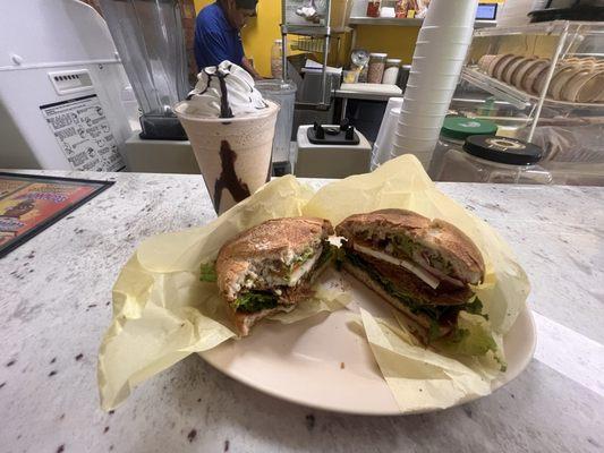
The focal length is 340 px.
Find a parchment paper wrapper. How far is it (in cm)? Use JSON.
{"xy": [204, 325], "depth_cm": 25.4}
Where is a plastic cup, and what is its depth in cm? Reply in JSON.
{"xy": [231, 152], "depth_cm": 32.4}
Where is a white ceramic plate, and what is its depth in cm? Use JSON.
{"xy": [337, 360], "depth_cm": 25.4}
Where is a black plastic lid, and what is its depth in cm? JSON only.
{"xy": [503, 150], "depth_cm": 45.6}
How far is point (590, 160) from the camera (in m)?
0.581
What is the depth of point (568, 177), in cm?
56.8
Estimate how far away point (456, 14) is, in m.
0.404
